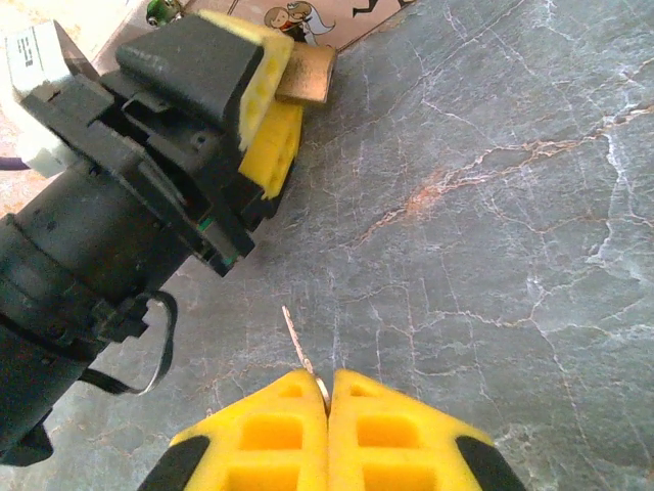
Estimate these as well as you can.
**Question:** Under 0.06 m from the camera, pixel <634, 267>? Return a boolean.
**Answer:** false

**Question:** Which of the tiny thin silvery key seen at <296, 344> and the grey veined stone-look worktop seen at <491, 205> is at the greater distance from the camera?
**Answer:** tiny thin silvery key

**Question:** what depth is pixel <49, 321> at
Measure in m. Leave out the unit.
**Answer:** 0.130

**Question:** Which is closer to where the photo was taken from, pixel <331, 442> or pixel <406, 213>?
**Answer:** pixel <331, 442>

**Question:** Depth-wise, how much farther is pixel <193, 151> than pixel <229, 423>, in m? Leave out the unit.
**Answer:** 0.069

**Question:** How far away does pixel <19, 403> sit from the point where this was shot, in m? Leave out the unit.
**Answer:** 0.130

**Question:** Checking: how far is the tiny thin silvery key seen at <296, 344> from pixel <193, 151>, in m? Leave out the unit.
**Answer:** 0.090

**Question:** how far the grey veined stone-look worktop seen at <491, 205> from pixel <406, 213>
Measure in m. Leave out the unit.
**Answer:** 0.033

